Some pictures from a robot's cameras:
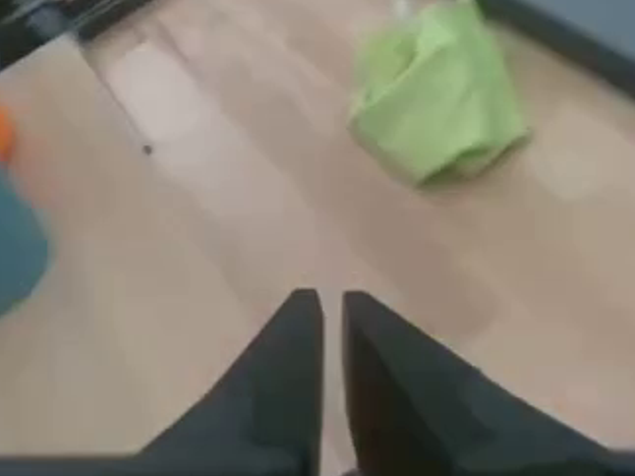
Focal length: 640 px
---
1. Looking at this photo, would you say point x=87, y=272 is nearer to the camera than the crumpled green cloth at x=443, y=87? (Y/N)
Y
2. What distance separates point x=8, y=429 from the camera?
31.3 centimeters
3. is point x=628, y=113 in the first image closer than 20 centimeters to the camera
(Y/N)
N
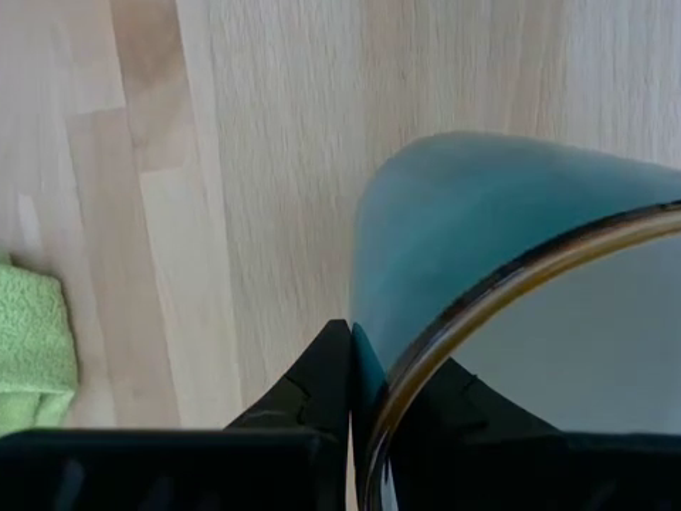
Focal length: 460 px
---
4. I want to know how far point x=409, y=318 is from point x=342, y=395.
1.6 centimeters
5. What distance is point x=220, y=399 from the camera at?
34.4 centimeters
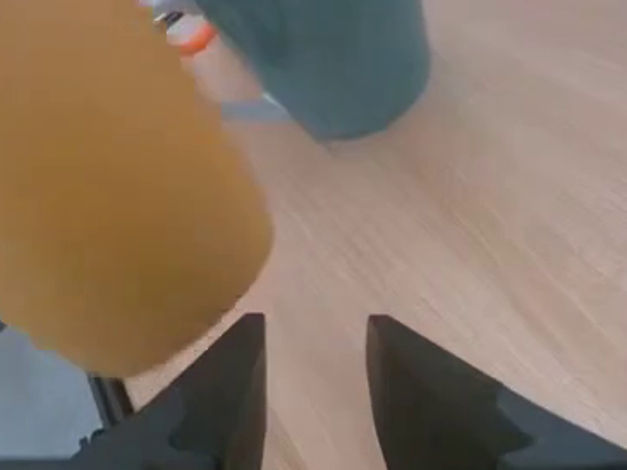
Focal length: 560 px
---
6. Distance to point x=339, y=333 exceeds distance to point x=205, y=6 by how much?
15.9 centimeters
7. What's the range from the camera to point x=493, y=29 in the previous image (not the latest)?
19.1 centimeters
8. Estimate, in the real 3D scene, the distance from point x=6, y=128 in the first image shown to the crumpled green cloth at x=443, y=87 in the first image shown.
31.8 centimeters
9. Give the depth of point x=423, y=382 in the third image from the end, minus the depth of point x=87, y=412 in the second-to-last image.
-26.5 centimeters
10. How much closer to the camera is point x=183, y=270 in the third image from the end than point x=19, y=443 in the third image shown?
117.5 centimeters
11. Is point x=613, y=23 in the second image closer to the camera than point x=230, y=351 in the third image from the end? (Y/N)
Y
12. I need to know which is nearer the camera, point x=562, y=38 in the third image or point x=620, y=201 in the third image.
point x=620, y=201 in the third image
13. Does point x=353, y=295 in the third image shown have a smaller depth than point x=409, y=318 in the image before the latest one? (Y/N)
N
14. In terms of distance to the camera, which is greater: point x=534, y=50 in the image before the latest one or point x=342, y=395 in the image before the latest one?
point x=534, y=50 in the image before the latest one
